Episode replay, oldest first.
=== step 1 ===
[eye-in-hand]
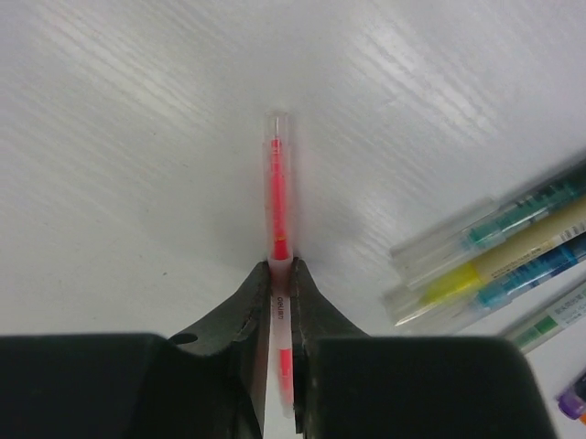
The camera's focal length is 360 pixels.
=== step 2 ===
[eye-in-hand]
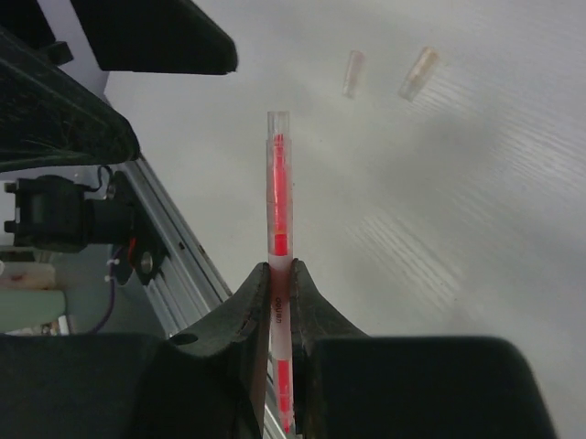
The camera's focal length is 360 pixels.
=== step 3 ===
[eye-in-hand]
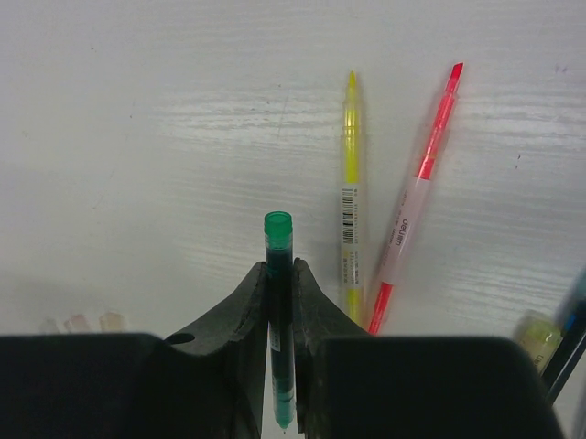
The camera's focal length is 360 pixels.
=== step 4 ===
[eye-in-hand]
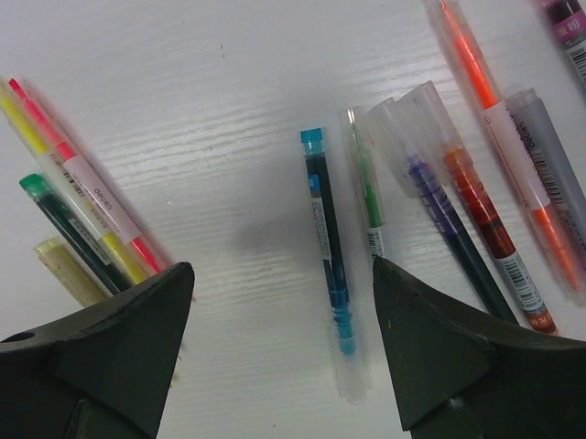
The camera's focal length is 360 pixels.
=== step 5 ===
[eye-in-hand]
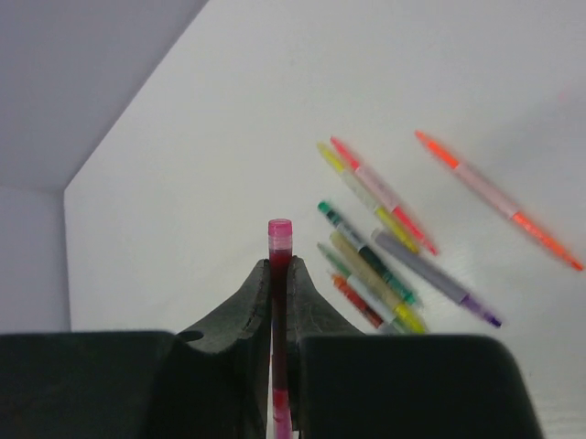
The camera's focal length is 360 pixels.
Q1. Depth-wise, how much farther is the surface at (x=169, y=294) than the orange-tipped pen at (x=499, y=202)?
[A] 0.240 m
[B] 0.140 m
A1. A

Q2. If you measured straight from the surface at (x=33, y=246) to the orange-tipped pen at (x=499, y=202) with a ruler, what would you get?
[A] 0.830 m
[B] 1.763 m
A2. A

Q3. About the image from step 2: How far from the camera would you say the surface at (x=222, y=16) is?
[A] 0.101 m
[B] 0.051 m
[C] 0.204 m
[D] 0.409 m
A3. D

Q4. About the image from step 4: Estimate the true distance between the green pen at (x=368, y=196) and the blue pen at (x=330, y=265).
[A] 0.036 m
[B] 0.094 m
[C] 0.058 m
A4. A

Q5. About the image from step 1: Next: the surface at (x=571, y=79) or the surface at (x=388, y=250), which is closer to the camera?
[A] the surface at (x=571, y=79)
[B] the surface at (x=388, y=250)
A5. A

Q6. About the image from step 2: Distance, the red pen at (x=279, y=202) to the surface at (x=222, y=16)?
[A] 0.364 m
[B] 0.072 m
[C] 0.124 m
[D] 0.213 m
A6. A

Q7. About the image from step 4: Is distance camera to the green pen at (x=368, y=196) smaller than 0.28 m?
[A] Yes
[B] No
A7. A

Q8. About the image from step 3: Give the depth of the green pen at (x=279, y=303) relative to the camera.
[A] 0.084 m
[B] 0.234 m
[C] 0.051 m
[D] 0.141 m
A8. D

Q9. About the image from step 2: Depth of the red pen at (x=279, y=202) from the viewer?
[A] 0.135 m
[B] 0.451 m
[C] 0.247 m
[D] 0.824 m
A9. A

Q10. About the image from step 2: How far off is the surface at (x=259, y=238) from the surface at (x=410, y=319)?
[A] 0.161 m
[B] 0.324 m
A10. A

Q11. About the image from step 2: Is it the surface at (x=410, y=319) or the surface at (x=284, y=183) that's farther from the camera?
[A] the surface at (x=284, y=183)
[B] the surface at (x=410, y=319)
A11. B

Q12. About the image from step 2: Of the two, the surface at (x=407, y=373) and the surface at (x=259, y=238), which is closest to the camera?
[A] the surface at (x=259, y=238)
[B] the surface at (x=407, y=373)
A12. B

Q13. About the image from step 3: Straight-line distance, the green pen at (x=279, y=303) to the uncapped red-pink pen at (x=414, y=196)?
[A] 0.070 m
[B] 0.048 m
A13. A

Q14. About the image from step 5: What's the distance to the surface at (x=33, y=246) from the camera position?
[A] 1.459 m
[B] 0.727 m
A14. B

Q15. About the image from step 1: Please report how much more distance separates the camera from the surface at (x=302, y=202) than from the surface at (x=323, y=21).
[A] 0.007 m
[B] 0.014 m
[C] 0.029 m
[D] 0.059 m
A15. C

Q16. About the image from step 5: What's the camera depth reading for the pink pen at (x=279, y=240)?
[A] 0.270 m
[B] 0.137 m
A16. B

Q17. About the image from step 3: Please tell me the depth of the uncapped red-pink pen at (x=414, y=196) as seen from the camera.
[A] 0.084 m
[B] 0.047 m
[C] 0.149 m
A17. C

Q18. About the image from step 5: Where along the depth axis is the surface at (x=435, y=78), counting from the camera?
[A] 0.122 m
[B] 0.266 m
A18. B

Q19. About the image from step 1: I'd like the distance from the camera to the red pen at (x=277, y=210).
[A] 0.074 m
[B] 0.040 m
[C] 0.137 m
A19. C

